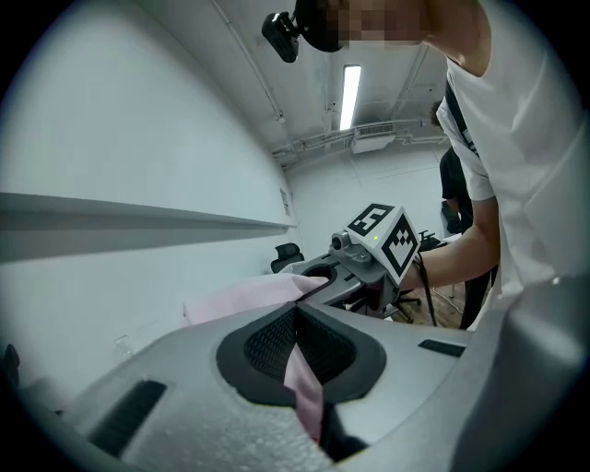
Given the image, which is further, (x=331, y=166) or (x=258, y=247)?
(x=331, y=166)

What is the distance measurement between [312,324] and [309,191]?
10.837 feet

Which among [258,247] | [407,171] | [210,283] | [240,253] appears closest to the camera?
[210,283]

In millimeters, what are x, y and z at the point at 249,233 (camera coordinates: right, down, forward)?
(-481, -1, 1470)

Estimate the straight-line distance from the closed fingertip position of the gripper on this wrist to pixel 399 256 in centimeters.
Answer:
11.0

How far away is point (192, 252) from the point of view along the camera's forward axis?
0.746 meters

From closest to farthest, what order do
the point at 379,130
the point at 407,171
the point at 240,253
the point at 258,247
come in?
1. the point at 240,253
2. the point at 258,247
3. the point at 379,130
4. the point at 407,171

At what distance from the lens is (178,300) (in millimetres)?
569

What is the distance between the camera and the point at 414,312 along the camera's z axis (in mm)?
1233

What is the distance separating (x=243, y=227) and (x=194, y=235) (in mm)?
619

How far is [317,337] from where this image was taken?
3.07 inches

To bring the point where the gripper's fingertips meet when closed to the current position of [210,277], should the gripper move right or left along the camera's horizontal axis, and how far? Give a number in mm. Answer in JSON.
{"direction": "left", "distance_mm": 565}

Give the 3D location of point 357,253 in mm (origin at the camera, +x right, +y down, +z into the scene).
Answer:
(74, 23, 153)

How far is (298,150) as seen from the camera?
9.026ft

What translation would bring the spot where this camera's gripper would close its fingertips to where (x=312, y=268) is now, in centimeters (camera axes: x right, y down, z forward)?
(1.9, -0.2, 9.1)

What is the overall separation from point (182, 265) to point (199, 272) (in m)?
0.130

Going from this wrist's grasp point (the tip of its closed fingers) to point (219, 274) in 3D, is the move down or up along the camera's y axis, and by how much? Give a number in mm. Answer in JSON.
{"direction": "down", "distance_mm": 241}

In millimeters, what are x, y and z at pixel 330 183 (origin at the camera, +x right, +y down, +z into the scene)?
(854, -1160, 3070)

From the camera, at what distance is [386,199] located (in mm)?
2778

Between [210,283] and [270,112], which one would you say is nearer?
[210,283]

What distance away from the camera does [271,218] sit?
177.6 cm

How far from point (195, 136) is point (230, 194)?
49.8 centimetres

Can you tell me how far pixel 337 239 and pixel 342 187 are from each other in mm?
3201

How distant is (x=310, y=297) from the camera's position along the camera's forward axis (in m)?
0.143

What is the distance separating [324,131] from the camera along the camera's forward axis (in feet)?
7.728

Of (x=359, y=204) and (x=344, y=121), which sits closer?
(x=344, y=121)

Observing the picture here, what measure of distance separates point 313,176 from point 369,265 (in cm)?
335.0
